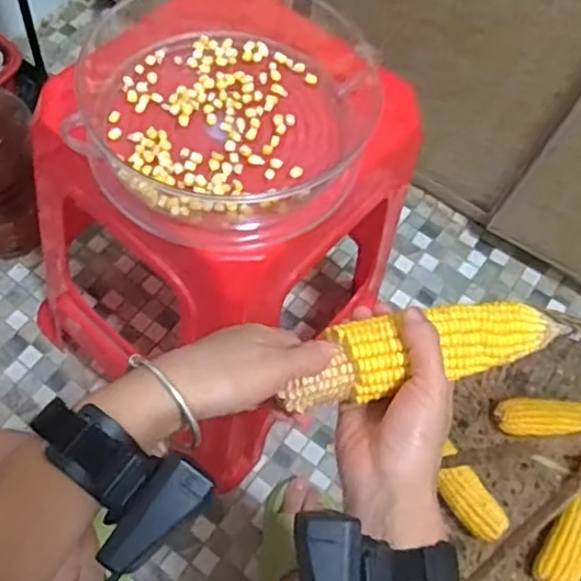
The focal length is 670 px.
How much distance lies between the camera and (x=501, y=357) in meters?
0.465

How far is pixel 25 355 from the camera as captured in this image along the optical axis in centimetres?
97.8

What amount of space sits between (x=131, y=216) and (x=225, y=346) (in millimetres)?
232

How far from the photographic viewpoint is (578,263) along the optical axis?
1.072m

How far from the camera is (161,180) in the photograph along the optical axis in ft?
1.866

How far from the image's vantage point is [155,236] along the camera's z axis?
1.914 feet

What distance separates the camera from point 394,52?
102.7cm

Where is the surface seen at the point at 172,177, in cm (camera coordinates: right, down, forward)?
(-10.5, -9.8, 57.2)

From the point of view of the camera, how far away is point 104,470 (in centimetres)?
34.7

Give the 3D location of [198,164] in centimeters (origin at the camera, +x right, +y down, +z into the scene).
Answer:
(-8.4, -11.1, 58.4)

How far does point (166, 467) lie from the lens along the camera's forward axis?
0.360 meters

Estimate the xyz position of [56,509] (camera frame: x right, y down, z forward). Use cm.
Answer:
(-12.0, 11.1, 33.1)

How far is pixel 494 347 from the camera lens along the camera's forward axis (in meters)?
0.461
